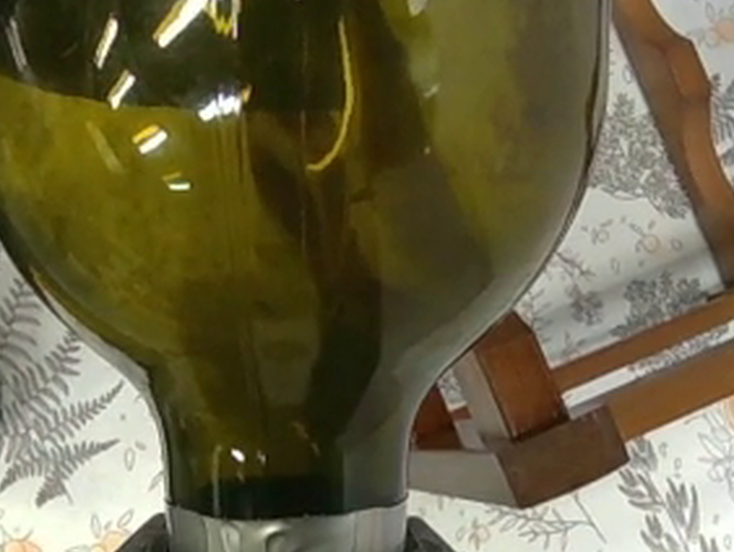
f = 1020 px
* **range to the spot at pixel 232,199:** 10.0 cm.
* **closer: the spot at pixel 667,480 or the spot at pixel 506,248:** The spot at pixel 506,248.
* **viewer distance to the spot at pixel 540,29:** 10.8 cm.
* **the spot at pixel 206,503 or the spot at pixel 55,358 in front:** The spot at pixel 206,503.
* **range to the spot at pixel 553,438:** 23.5 cm.
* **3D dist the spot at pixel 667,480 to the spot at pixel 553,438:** 31.3 cm.
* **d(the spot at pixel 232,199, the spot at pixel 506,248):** 3.0 cm.
